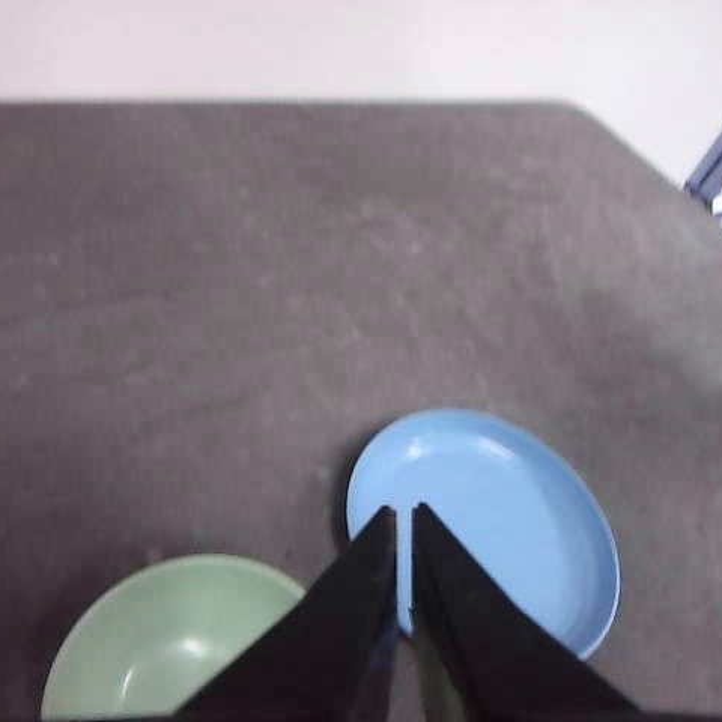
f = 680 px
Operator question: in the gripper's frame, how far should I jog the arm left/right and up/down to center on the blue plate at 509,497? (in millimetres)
right: 78 millimetres and down: 209 millimetres
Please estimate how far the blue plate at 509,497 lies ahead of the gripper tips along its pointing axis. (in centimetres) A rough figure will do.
approximately 35 centimetres
